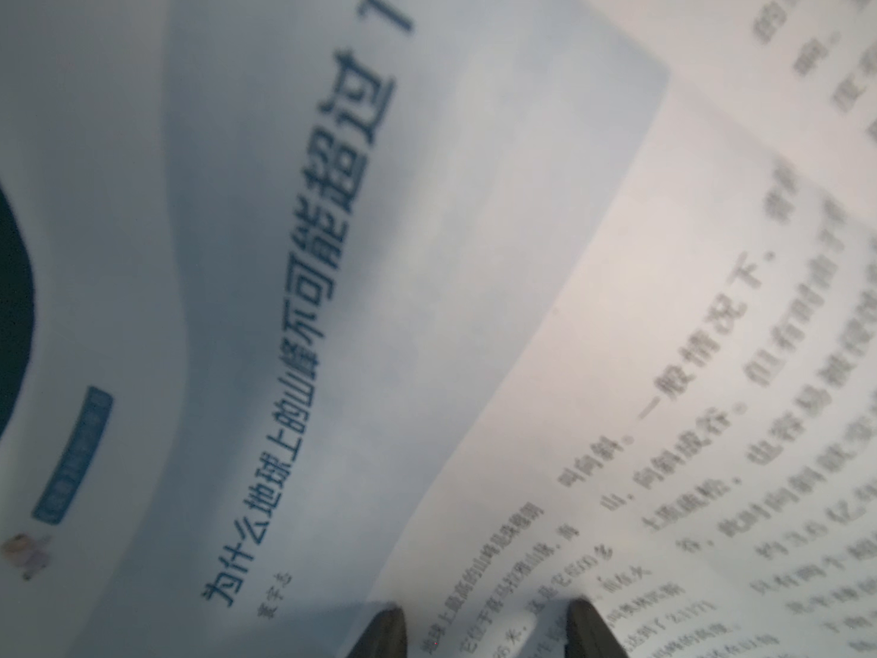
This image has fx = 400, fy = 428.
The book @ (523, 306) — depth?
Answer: approx. 6.7 cm
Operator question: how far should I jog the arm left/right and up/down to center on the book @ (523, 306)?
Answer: 0.6 cm right, 6.6 cm up
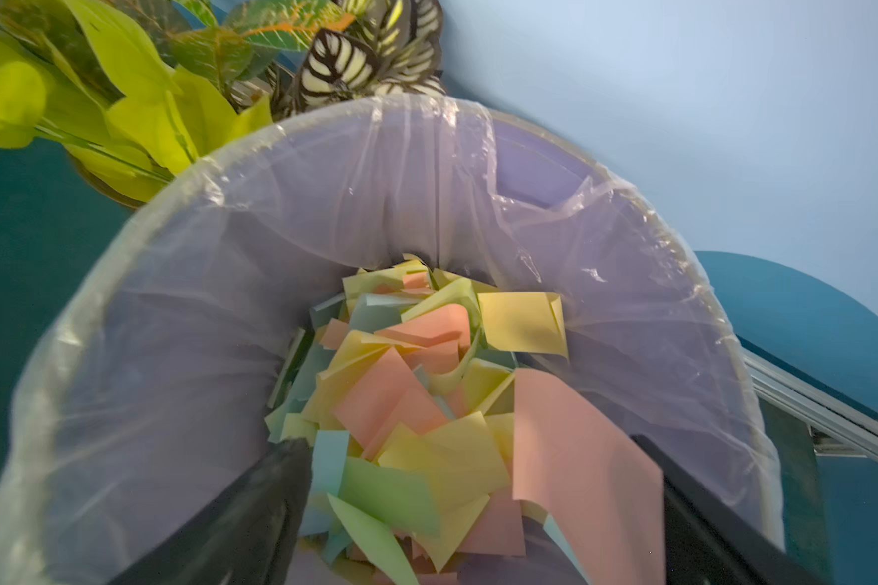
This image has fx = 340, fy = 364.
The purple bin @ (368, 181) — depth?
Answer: approx. 18.0 cm
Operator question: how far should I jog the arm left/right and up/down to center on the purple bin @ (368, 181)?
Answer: 4.8 cm left, 5.0 cm up
